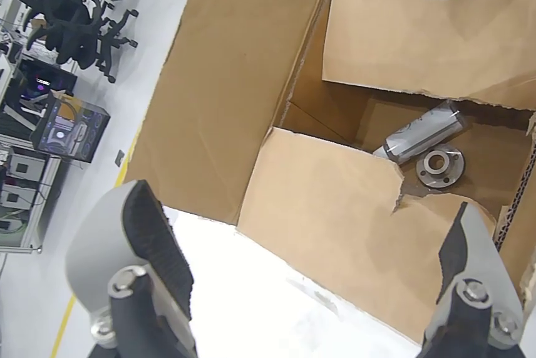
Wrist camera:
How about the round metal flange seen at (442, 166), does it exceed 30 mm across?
Yep.

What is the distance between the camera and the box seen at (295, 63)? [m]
~0.313 m.

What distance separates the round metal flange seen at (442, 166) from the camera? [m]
~0.369 m.

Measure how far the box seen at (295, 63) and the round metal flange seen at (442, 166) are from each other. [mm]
~215 mm.

